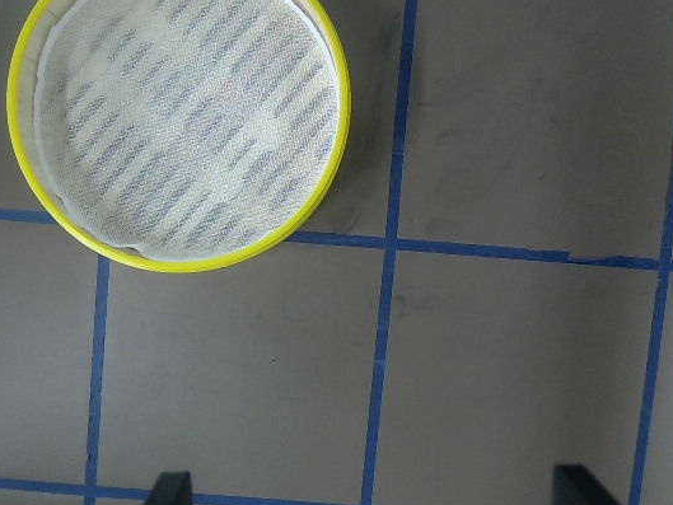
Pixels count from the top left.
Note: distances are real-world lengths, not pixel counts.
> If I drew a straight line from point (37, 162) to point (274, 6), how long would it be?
Around 0.190 m, point to point.
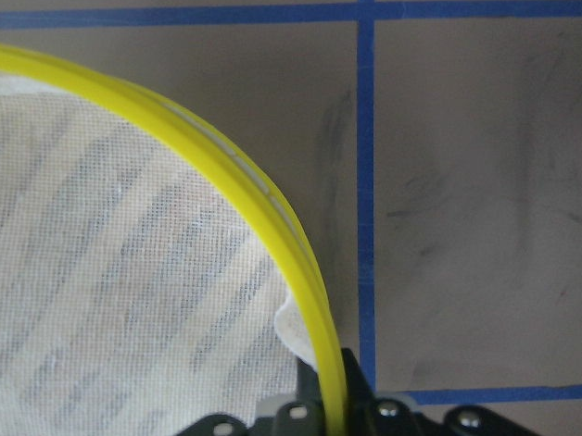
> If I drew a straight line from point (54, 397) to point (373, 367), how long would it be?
Around 0.182 m, point to point.
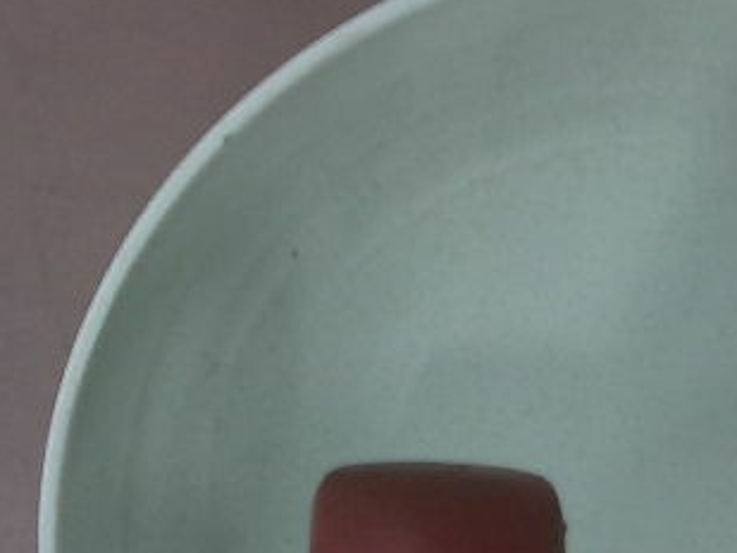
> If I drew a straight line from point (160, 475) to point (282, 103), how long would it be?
Around 0.069 m, point to point.
